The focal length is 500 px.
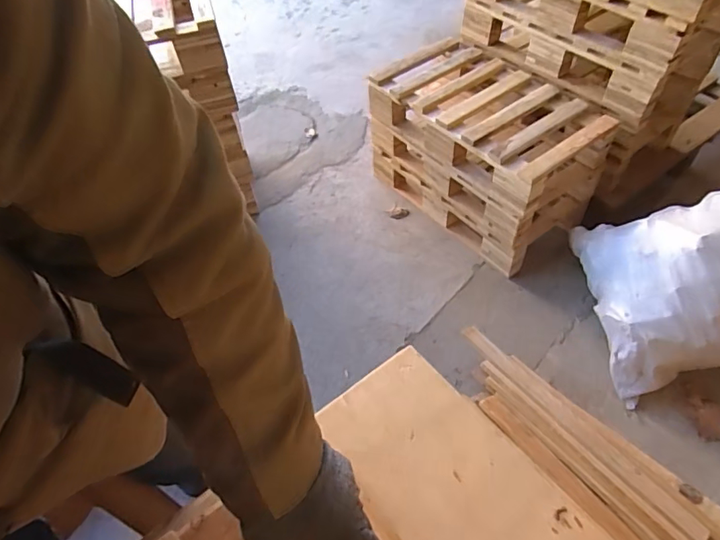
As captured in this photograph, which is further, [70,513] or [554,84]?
[554,84]

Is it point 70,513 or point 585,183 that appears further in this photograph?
point 585,183

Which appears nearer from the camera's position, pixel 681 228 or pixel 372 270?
pixel 681 228

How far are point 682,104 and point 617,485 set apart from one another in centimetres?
112.8

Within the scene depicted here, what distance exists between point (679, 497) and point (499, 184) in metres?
0.805

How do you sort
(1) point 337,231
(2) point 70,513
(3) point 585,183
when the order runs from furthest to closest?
(1) point 337,231 → (3) point 585,183 → (2) point 70,513

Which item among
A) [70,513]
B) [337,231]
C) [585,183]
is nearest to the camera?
[70,513]

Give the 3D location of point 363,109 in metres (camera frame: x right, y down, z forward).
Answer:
(0.015, -0.666, 2.087)

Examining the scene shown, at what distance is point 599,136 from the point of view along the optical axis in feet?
4.355

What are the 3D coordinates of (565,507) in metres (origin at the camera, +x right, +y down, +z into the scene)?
(0.227, 0.263, 0.556)

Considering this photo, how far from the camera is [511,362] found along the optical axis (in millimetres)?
1249

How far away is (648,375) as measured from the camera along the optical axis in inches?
46.71

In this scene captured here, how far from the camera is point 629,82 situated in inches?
51.73

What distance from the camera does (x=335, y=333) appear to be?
1421mm

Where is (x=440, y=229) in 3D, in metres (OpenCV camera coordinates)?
(0.262, -0.130, 1.638)

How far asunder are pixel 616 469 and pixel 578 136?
786mm

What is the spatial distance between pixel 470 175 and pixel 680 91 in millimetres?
669

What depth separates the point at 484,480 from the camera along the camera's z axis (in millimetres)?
579

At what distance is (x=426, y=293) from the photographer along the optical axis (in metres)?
1.508

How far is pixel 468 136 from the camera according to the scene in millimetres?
1348

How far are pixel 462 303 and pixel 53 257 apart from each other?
1297 mm

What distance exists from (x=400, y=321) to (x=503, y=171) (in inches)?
19.51

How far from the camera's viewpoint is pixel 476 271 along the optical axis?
153.6 cm
